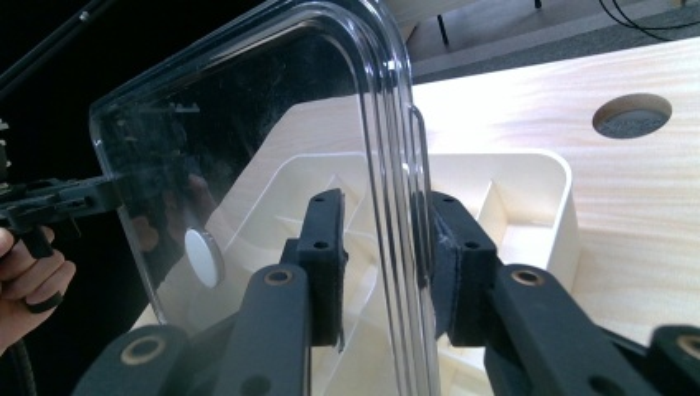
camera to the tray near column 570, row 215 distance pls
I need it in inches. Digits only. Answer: 8.3
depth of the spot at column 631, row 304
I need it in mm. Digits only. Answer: 212
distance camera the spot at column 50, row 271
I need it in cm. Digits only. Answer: 30.7
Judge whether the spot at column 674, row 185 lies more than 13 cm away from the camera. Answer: Yes
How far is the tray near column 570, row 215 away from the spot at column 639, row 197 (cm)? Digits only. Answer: 7.8
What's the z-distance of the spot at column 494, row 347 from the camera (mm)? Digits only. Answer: 71
